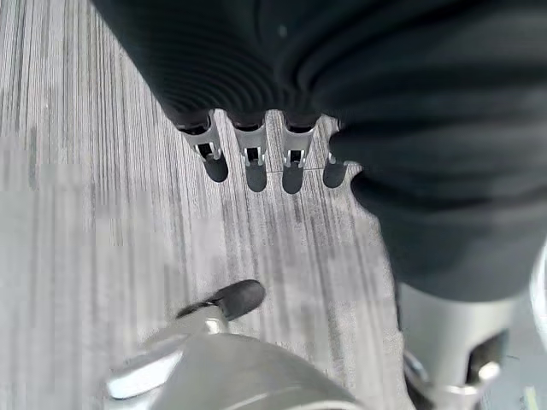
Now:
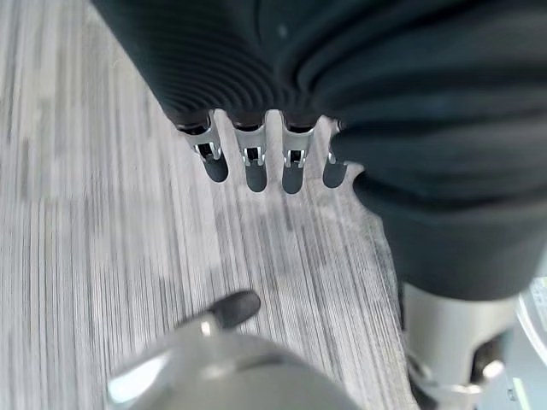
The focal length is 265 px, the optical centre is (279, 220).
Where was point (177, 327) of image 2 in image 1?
[180, 316]
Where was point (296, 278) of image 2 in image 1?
[303, 270]
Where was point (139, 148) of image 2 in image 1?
[146, 134]
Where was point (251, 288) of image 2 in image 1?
[257, 278]
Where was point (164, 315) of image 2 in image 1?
[168, 302]
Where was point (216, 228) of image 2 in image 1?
[222, 217]
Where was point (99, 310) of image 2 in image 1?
[105, 295]
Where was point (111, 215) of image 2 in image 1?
[117, 201]
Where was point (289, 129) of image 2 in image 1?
on the gripper
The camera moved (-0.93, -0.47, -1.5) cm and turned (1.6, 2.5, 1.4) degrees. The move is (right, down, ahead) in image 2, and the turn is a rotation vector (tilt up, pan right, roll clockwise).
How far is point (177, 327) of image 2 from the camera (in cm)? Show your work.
Match in image 1: (180, 316)
Lens distortion: small
With the camera's turn undone = (180, 316) rotated by (-1.6, -2.5, -1.4) degrees = (168, 329)
Disparity in x = 168 - 177 = -9 px, too small to triangulate
Depth by eye ~ 49.3 cm
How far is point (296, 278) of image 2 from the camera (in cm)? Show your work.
Match in image 1: (303, 270)
Lens distortion: small
With the camera's turn undone = (303, 270) rotated by (-1.6, -2.5, -1.4) degrees = (293, 277)
Disparity in x = 293 - 296 = -3 px, too small to triangulate
Depth by eye ~ 54.6 cm
